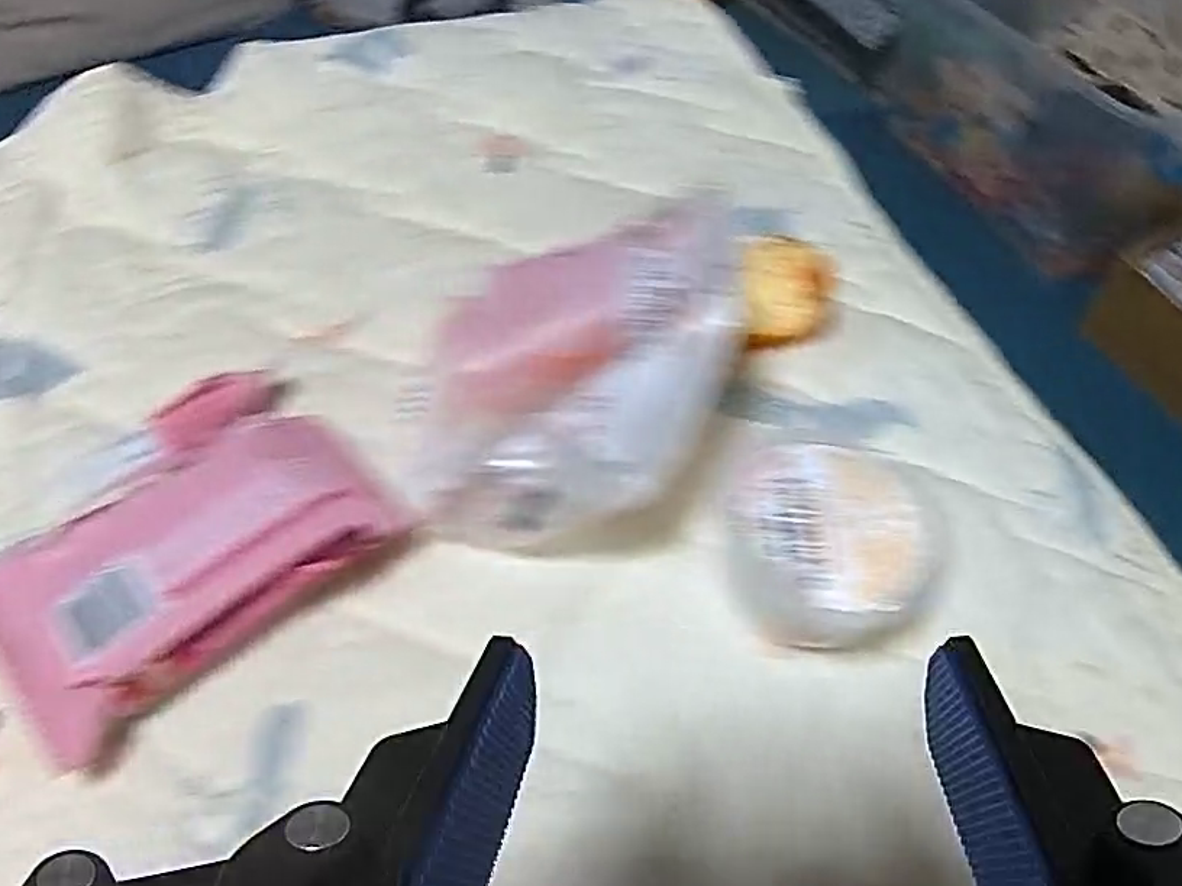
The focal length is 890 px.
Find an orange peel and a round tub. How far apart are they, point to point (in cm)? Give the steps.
Orange peel: at (784, 296), depth ~ 33.2 cm
Round tub: at (835, 546), depth ~ 24.5 cm
Offset in the image plane ~ 8.3 cm
Depth offset = 33.2 - 24.5 = 8.7 cm
Straight-line distance = sqrt(offset in the image plane**2 + depth offset**2) = sqrt(8.3**2 + 8.7**2) = 12.0 cm
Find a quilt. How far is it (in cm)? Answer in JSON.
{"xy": [0, 256], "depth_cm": 29.1}
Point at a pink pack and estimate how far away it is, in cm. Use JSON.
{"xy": [191, 562], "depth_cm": 20.3}
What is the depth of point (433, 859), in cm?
7.4
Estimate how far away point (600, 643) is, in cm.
24.2
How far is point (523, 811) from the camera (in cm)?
20.5
